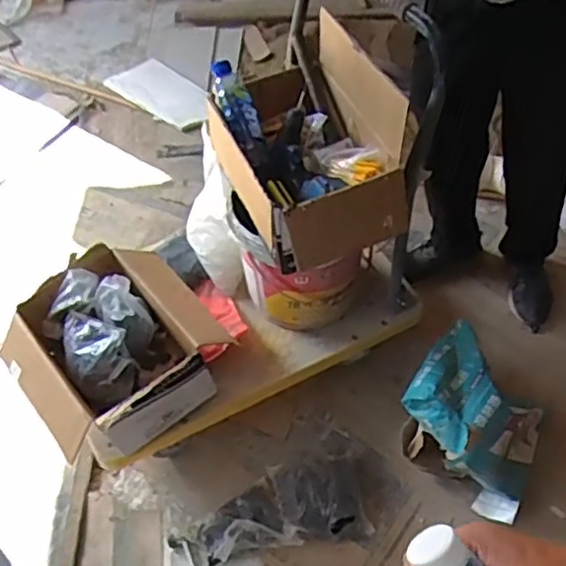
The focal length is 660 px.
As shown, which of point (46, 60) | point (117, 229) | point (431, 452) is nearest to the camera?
point (431, 452)

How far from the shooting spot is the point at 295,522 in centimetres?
140.3

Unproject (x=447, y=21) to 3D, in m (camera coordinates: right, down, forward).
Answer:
(0.262, -0.413, 1.078)

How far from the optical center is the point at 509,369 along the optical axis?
66.36 inches

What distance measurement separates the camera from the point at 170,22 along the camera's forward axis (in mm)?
2583

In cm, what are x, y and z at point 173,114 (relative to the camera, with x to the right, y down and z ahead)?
(-36.4, -56.0, 227.6)

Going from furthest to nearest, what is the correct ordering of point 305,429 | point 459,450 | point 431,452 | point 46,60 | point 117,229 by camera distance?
1. point 46,60
2. point 117,229
3. point 305,429
4. point 431,452
5. point 459,450

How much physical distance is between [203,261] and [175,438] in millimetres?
428

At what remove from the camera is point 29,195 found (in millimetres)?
2183

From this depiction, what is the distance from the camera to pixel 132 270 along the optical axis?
1457 mm

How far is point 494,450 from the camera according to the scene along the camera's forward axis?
1.344 metres

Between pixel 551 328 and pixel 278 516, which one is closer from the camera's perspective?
pixel 278 516

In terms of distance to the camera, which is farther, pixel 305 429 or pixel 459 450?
pixel 305 429

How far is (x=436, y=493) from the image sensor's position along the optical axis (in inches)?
57.91

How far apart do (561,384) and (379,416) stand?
1.560 feet

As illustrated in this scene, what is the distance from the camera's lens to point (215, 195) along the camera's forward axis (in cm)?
146.2

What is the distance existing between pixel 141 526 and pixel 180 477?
0.454 ft

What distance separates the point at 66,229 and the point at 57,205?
0.379 ft

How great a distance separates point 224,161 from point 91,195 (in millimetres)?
965

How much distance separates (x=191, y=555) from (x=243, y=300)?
0.593 meters

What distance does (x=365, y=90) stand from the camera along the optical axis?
1.176 m

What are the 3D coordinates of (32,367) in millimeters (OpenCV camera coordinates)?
(-516, 177, 1376)

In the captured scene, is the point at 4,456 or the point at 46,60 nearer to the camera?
the point at 4,456
